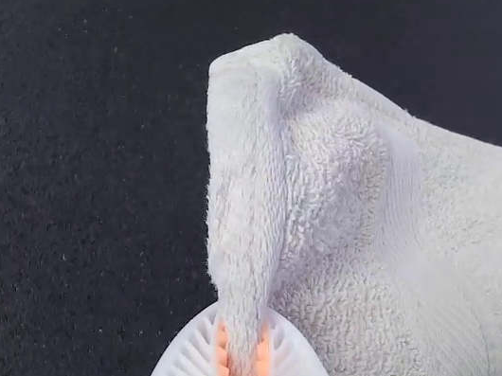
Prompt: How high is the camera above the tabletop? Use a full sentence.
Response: The camera is 0.174 m above the tabletop.

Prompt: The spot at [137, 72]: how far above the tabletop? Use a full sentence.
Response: The spot at [137, 72] is 0.000 m above the tabletop.

